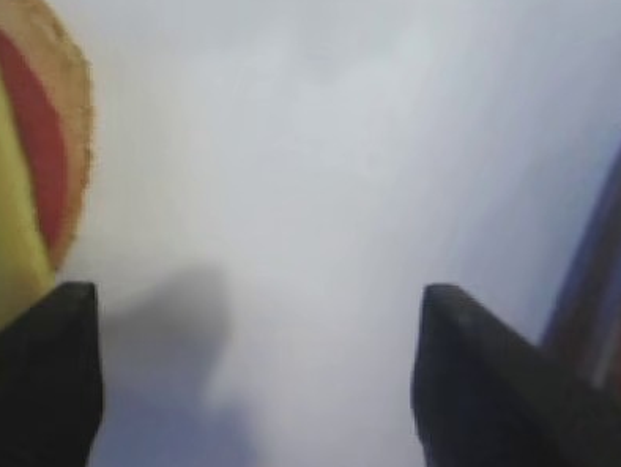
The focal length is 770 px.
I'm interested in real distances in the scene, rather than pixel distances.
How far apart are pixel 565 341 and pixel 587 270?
0.057 ft

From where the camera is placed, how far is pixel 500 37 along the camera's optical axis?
0.202 metres

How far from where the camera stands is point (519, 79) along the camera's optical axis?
0.204 m

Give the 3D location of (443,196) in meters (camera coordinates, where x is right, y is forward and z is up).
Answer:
(0.035, 0.206, 0.010)

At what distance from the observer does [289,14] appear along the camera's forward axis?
0.195 metres

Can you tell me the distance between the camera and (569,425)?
3.16 inches

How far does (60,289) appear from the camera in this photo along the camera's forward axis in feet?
0.366

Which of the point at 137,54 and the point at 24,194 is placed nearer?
the point at 24,194

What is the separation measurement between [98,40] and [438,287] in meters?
0.115

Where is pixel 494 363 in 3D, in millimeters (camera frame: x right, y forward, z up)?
(22, 96, -16)

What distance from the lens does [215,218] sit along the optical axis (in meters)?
0.199

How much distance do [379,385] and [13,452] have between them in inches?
5.16

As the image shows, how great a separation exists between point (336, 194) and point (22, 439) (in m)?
0.121

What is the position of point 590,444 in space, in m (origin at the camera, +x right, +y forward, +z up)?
(0.026, 0.076, -0.020)

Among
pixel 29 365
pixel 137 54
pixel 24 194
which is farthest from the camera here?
pixel 137 54

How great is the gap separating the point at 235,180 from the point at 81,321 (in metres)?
0.087

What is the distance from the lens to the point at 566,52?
20.4 centimetres

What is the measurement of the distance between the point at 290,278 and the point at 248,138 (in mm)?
39

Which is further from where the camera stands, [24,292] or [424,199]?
[424,199]

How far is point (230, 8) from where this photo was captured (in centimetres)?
19.3

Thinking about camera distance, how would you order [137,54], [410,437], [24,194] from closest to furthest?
[24,194], [137,54], [410,437]

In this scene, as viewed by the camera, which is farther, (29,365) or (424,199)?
(424,199)

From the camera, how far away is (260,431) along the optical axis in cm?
20.8
